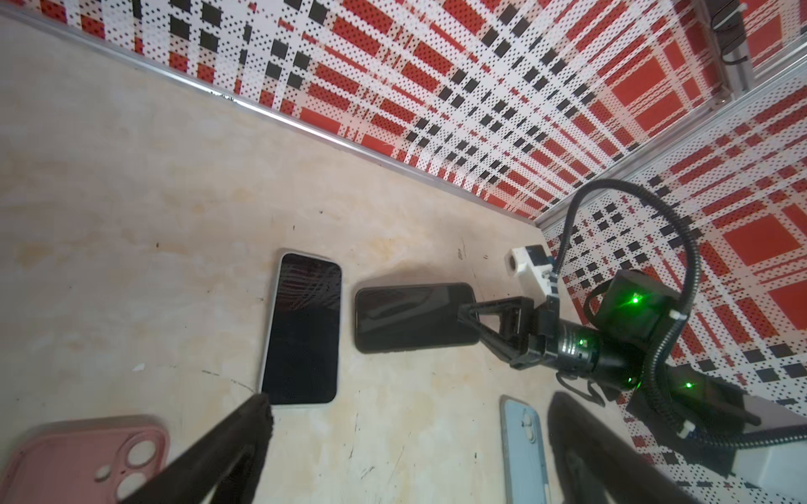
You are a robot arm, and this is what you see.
Horizontal move in the image needed to bring the pink case near 79,458 to the black phone near 412,316: right.
Toward the pink case near 79,458, the black phone near 412,316 must move in the image in this vertical direction: down.
Camera depth of the pink case near 79,458 relative to the black phone near 412,316: closer.
